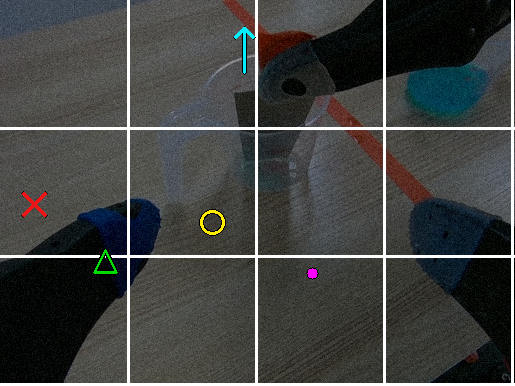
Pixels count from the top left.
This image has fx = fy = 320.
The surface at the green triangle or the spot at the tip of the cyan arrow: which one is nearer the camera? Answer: surface at the green triangle
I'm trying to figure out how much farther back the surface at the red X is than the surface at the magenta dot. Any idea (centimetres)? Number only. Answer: 4.4
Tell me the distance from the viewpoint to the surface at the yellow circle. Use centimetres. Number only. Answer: 27.2
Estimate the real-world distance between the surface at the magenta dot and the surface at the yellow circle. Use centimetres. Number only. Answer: 9.4
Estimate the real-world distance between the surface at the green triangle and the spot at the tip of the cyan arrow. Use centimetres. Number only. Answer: 44.2
